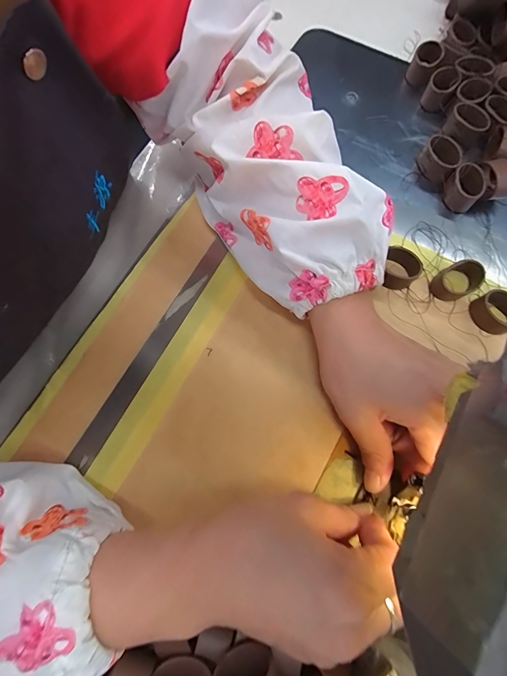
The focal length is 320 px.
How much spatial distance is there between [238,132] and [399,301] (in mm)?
160

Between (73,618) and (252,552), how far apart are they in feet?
0.257

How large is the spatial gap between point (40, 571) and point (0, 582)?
0.023 metres

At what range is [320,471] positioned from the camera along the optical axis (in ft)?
0.704

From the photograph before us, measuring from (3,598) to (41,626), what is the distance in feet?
0.084

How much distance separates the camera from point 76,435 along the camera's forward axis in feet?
0.729

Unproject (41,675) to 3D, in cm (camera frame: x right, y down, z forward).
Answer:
(-8.8, 14.0, 13.5)

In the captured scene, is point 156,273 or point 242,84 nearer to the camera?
point 242,84

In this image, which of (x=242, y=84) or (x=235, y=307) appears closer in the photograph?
(x=242, y=84)

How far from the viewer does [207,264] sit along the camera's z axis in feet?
0.830

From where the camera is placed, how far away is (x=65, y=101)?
15.9cm

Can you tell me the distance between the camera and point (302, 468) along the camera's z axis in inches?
8.43

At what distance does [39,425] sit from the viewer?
223 mm

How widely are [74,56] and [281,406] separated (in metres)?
0.217

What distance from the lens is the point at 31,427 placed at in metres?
0.223

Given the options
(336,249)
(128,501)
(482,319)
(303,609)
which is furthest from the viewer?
(482,319)

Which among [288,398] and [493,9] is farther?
[493,9]

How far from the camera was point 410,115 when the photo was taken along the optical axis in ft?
0.966

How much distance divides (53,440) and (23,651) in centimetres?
11.5

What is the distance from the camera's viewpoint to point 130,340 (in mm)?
239

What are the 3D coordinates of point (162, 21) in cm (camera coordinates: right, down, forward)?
(-4.7, -16.6, 17.0)

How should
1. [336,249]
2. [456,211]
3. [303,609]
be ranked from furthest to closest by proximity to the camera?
[456,211] → [336,249] → [303,609]

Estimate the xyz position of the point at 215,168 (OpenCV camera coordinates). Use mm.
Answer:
(-26, -114, 219)
